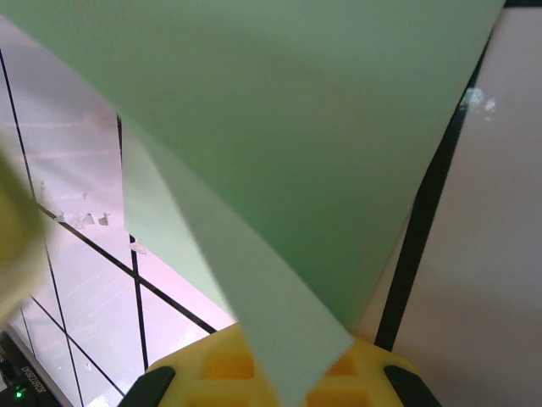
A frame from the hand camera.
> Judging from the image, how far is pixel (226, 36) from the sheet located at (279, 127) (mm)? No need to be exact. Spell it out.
twenty-four millimetres
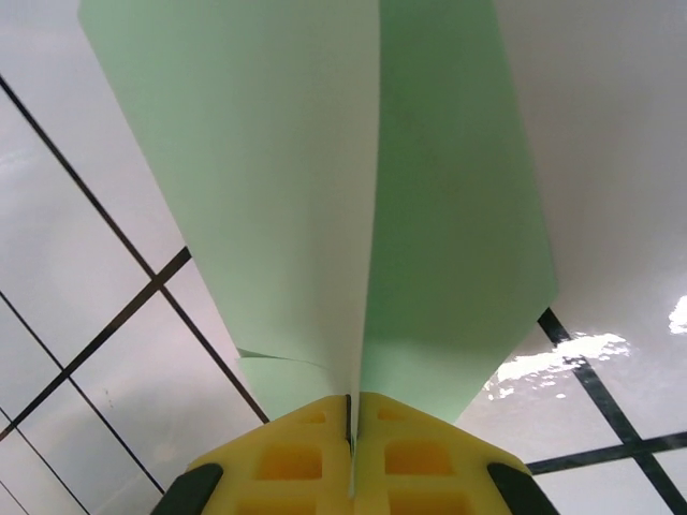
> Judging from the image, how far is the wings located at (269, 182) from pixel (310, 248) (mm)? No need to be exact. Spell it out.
twenty millimetres
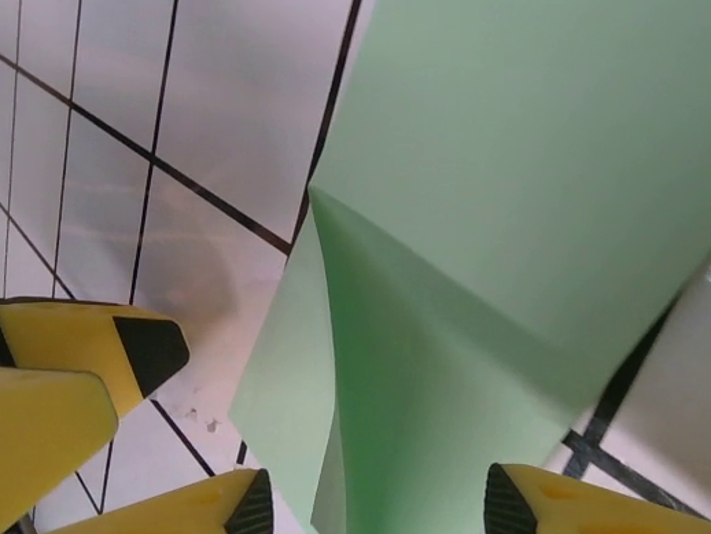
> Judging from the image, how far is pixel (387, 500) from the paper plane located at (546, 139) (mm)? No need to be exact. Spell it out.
one hundred one millimetres
